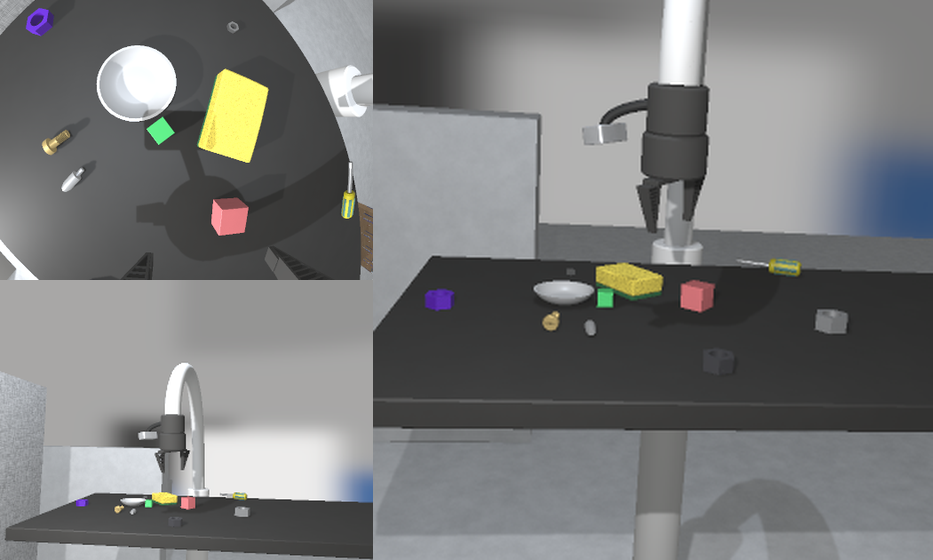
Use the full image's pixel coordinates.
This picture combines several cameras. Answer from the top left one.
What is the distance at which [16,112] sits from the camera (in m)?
0.178

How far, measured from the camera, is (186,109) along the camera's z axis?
216 mm

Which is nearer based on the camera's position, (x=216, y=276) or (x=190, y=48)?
(x=190, y=48)

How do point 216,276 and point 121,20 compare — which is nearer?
point 121,20

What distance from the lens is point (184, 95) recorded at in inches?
8.44

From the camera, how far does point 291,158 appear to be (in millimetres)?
245

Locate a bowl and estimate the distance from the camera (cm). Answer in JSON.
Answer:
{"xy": [136, 83], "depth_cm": 20.0}

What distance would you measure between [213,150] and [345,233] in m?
0.380

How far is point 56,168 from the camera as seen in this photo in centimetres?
19.2

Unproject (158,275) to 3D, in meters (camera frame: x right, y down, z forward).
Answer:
(-0.034, 0.188, 0.223)

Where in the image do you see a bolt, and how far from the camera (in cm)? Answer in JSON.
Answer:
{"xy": [51, 145], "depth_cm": 17.7}

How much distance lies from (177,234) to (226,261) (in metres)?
0.092

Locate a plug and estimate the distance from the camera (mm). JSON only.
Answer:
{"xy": [72, 179], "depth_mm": 185}

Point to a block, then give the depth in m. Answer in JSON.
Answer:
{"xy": [160, 130], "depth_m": 0.192}

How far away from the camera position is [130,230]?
0.212 meters

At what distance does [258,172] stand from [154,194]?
0.131m

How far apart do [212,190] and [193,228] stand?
54mm

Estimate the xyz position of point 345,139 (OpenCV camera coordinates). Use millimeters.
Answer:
(1325, -52, 1253)

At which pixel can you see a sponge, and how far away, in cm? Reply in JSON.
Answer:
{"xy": [233, 116], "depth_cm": 19.5}

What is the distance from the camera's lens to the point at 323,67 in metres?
1.172

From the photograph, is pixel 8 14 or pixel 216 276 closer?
pixel 216 276

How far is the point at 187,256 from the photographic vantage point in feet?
0.748
